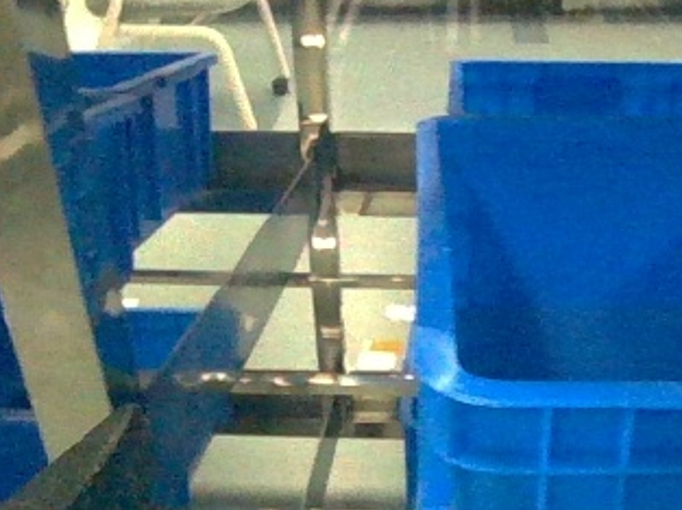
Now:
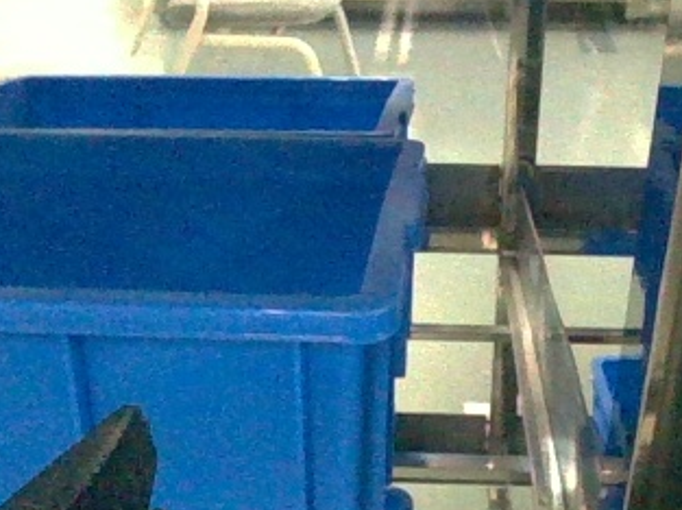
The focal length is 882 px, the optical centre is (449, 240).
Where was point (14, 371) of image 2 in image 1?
out of view
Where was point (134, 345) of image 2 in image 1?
out of view
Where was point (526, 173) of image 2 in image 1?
[325, 138]
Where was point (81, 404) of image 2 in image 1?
out of view
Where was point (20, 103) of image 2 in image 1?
out of view
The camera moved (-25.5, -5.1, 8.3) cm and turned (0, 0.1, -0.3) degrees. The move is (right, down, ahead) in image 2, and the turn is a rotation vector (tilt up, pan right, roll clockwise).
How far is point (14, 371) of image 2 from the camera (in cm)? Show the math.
Match in image 1: out of view, so can't triangulate
Estimated depth: about 38.4 cm
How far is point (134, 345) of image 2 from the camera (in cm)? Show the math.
Match in image 1: out of view, so can't triangulate
Estimated depth: about 37.4 cm
